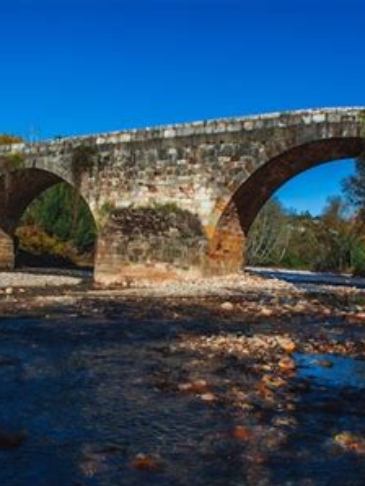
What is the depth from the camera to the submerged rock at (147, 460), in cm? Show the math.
Edges: (131, 462), (159, 464)
Actual size across the line of sight ≈ 15.6 cm
Size in the image = √((159 - 131)² + (464 - 462)²) = 28 px
Focal length ≈ 560 px
Depth = focal length · actual size / size in the image = 560 · 15.6 / 28 = 312.0 cm
